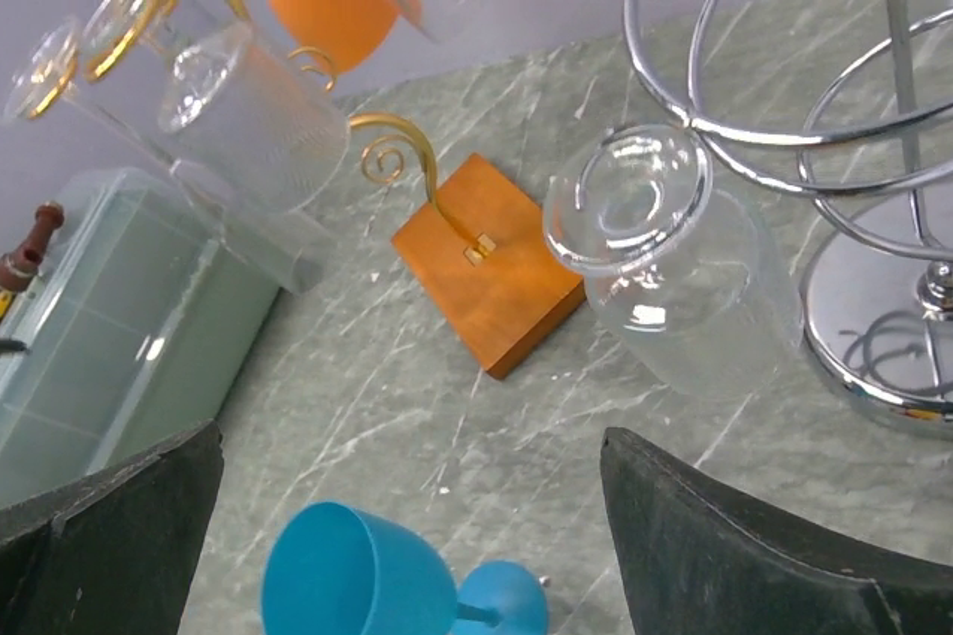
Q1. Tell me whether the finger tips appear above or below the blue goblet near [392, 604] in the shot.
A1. above

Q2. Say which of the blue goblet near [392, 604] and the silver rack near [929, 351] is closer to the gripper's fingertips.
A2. the blue goblet

